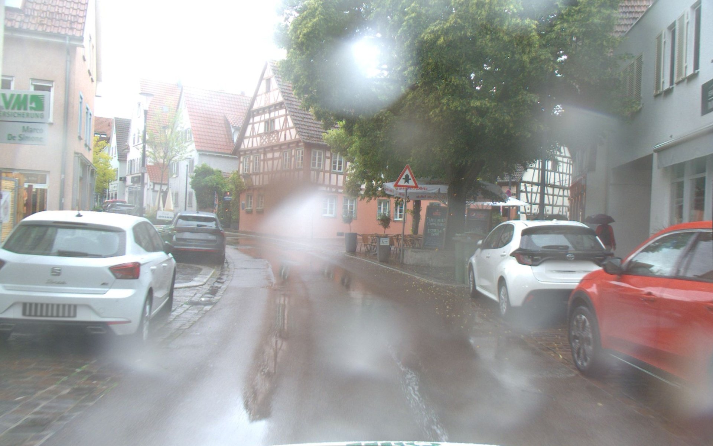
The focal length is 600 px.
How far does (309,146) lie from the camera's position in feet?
117

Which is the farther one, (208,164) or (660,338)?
(208,164)

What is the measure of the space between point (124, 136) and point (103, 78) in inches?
1974

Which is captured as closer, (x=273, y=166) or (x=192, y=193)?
(x=273, y=166)

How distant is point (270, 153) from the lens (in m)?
39.0

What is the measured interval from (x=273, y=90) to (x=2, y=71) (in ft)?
93.8

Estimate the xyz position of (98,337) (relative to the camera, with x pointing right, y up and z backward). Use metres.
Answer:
(-2.73, -1.16, -6.19)

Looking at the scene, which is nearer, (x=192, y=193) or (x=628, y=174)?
(x=628, y=174)

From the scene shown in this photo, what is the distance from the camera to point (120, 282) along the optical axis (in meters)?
6.33

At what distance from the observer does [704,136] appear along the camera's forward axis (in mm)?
11603

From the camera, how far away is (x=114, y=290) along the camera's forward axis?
6267 millimetres

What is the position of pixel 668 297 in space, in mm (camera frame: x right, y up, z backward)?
(2352, -569, -4610)

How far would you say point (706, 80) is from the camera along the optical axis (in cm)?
1211

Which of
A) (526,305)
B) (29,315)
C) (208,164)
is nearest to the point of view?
(29,315)

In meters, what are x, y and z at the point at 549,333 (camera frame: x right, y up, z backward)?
(2.58, -1.49, -8.24)

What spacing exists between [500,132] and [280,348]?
9.49m

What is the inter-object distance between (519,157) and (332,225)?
20.5m

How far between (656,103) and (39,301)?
14306mm

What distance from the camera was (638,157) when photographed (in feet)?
53.2

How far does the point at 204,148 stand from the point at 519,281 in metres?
43.3

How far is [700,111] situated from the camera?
1230 centimetres

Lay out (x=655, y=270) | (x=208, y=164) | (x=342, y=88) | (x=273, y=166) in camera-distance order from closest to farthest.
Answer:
1. (x=655, y=270)
2. (x=342, y=88)
3. (x=273, y=166)
4. (x=208, y=164)

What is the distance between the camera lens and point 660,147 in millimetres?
13834
